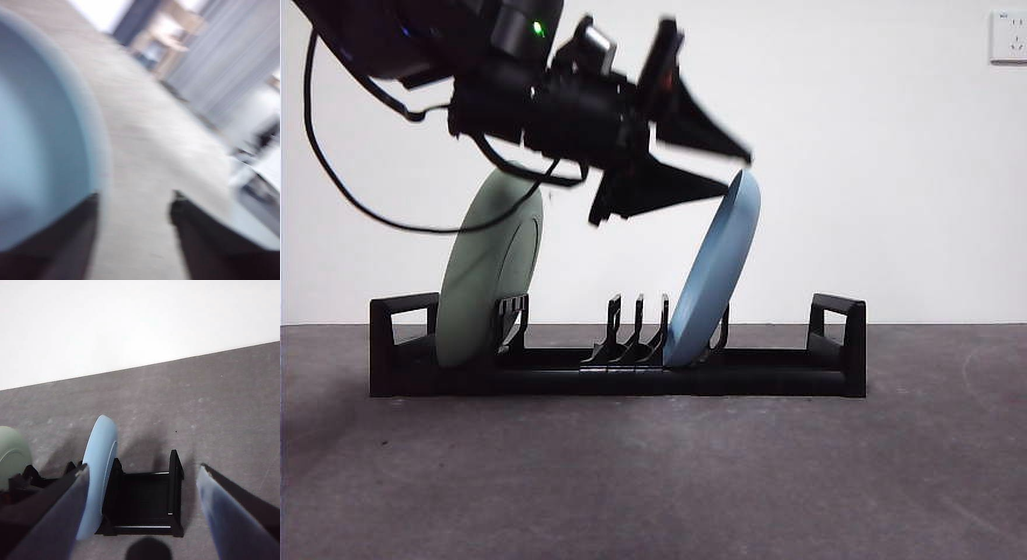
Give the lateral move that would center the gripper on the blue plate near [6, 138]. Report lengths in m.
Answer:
left 0.093 m
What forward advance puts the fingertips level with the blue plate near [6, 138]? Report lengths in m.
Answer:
approximately 0.078 m
